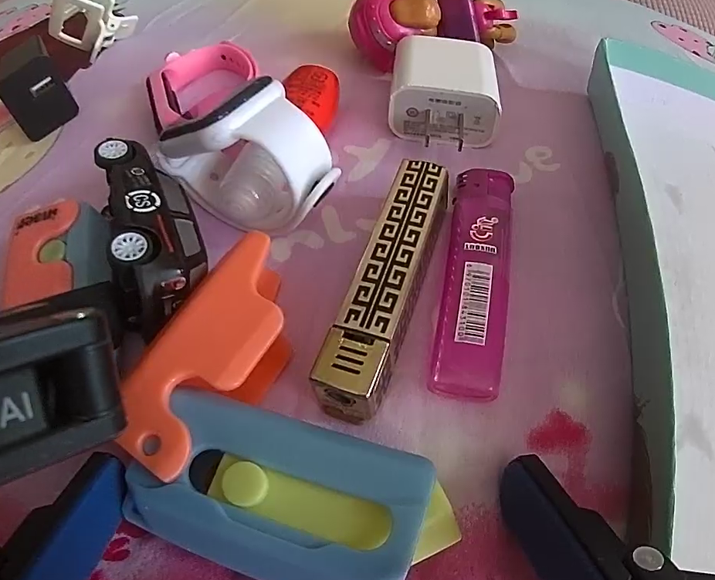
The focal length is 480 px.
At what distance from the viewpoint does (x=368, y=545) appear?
0.293ft

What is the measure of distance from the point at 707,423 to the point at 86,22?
355 millimetres

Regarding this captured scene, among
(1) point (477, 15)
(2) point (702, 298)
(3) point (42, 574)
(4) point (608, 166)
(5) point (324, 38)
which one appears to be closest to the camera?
(3) point (42, 574)

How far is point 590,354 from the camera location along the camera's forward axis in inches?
5.11

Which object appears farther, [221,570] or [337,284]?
[337,284]

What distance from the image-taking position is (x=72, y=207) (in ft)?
0.434

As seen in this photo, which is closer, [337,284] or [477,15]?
[337,284]

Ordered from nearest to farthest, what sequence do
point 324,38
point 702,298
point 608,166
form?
point 702,298 → point 608,166 → point 324,38

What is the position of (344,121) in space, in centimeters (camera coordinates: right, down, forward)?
(-0.4, -6.9, 18.5)

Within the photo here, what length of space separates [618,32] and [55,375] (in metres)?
0.330

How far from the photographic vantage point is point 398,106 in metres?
0.169

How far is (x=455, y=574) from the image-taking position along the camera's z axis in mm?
98

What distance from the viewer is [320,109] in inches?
6.63

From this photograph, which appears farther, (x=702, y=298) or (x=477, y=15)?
(x=477, y=15)

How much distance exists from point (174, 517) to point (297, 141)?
0.103 m

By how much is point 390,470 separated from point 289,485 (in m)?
0.022

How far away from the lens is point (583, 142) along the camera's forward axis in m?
0.178

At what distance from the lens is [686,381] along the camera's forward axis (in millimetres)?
122

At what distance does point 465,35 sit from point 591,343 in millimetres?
145

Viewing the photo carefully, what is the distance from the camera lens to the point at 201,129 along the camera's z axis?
0.400 feet

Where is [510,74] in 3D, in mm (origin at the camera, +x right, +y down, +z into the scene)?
(75, -104, 204)

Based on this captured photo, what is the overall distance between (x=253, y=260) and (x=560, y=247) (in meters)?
0.100

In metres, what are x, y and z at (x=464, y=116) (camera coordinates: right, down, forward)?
(0.041, -0.065, 0.168)
